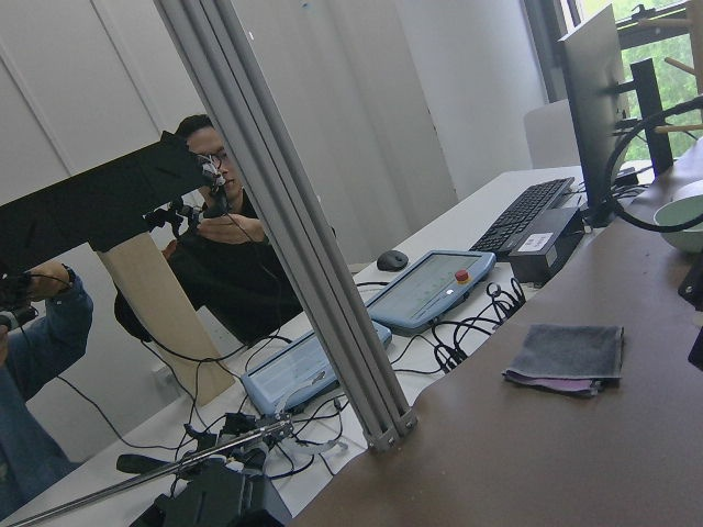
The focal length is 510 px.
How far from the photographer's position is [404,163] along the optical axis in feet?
8.712

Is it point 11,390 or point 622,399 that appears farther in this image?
point 11,390

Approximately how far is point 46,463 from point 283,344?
610 millimetres

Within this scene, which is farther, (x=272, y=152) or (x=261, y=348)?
(x=261, y=348)

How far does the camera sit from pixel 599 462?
50.8cm

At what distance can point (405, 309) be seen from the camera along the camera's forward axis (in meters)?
1.132

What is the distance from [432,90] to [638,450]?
215.5cm

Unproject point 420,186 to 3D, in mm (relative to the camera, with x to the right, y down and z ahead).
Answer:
(355, -420, 2664)

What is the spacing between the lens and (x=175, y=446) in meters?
1.024

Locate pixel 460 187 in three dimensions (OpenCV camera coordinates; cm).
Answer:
(54.3, -39.7, 255.3)

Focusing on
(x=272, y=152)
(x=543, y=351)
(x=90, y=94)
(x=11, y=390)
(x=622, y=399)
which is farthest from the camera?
(x=90, y=94)

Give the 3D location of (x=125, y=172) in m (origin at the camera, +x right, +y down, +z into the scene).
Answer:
(-0.445, -0.184, 1.006)

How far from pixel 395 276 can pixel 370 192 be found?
5.149 feet

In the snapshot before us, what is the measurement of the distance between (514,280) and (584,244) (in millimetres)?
173

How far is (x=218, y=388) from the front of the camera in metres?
1.150

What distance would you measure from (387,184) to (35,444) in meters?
2.046

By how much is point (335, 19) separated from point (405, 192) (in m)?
0.928

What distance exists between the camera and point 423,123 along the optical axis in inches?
96.50

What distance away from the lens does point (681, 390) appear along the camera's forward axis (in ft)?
1.807

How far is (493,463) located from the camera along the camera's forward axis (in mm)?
556

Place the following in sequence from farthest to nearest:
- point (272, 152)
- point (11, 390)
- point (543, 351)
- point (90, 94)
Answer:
point (90, 94)
point (11, 390)
point (543, 351)
point (272, 152)

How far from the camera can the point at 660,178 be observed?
1057 millimetres

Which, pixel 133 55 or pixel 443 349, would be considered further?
pixel 133 55
